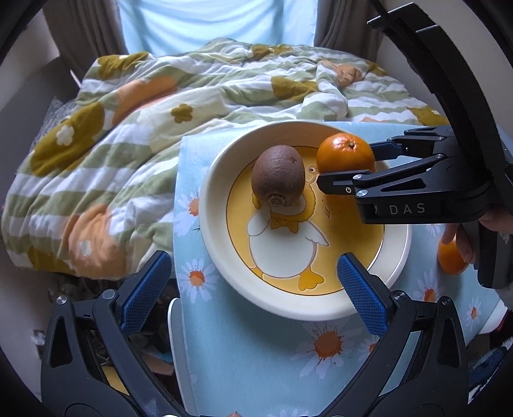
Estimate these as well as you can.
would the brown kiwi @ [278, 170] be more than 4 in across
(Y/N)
N.
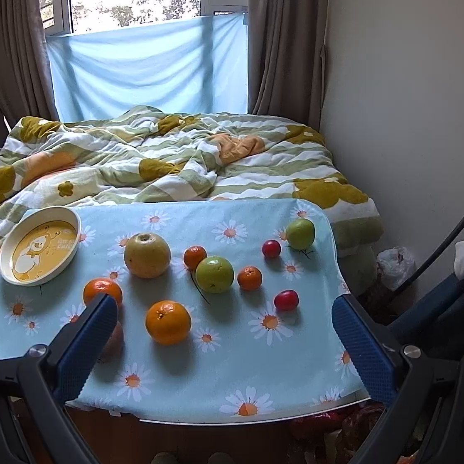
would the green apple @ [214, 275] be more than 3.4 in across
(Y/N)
N.
